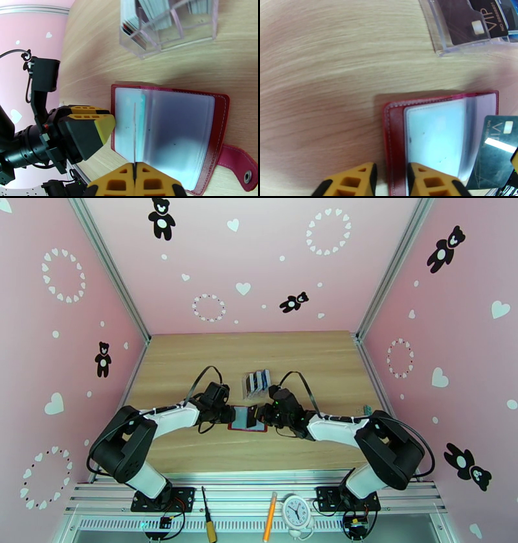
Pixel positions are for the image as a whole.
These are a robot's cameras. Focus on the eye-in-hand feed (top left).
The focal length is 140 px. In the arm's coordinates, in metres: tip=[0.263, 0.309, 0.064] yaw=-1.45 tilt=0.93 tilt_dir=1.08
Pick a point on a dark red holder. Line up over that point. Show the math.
Dark red holder: at (222, 109)
Spot straight below the gripper: (172, 150)
Error right in the image ≈ 0.046 m
Error up in the image ≈ 0.042 m
Image right, in the arm's axes = (cos(yaw), sin(yaw)) = (cos(-1.45), sin(-1.45)) = (0.121, -0.993)
Image up, in the arm's axes = (-sin(yaw), cos(yaw)) = (0.993, 0.121)
Move = error right * image right + error up * image up = 0.046 * (0.121, -0.993) + 0.042 * (0.993, 0.121) = (0.047, -0.041) m
Target = tip + move = (0.263, 0.309) + (0.047, -0.041) = (0.310, 0.268) m
Distance to move = sqrt(0.047^2 + (-0.041)^2) = 0.062 m
Lined up already (within 0.02 m)? 0.062 >= 0.02, so no
